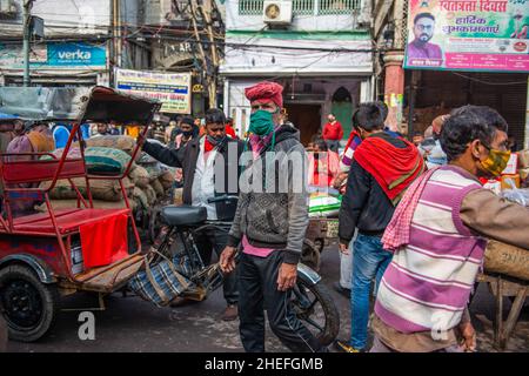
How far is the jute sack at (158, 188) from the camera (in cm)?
892.6
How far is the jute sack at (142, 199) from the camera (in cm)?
754.3
